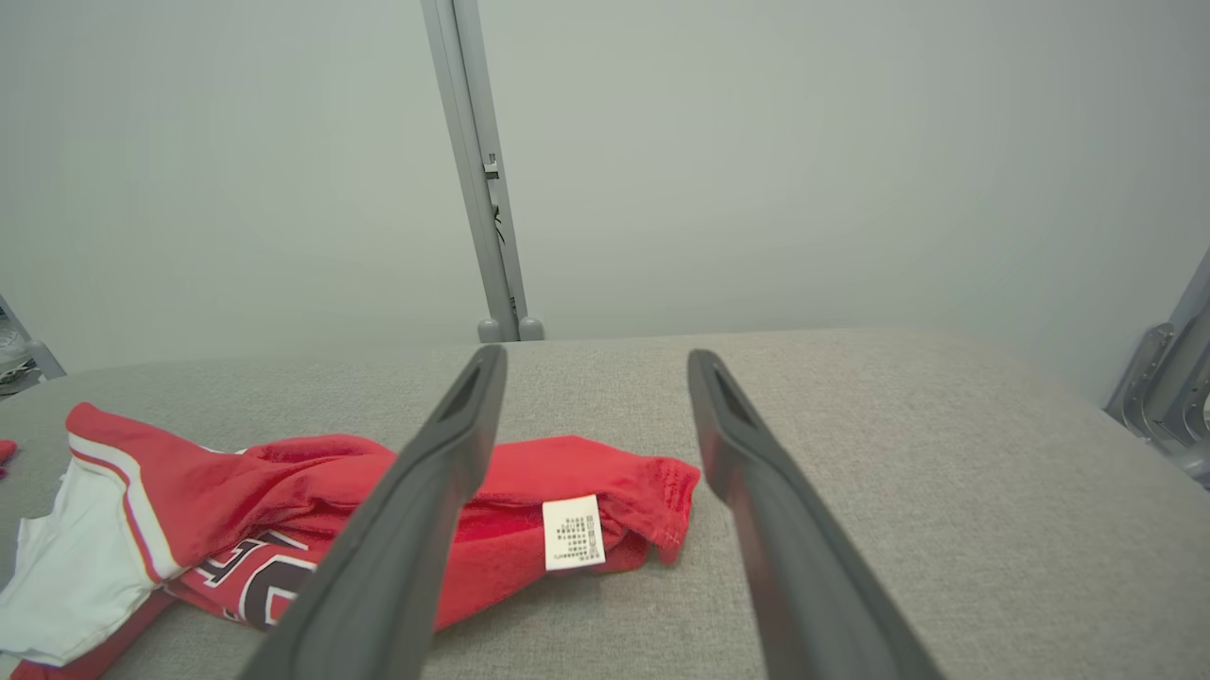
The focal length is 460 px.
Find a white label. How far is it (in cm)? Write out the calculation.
Location: (569, 516)
Edge pixels: (566, 499), (576, 567)
Span in the image = √((576 − 566)² + (567 − 499)²) = 69 px
True span ≈ 2.9 cm
Depth = focal length × true span / span in the image = 460 × 2.9 / 69 = 19.3 cm
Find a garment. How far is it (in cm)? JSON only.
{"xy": [199, 522], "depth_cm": 22.4}
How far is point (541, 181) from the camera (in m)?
0.650
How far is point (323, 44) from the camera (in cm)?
57.7
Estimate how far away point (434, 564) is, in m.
0.066
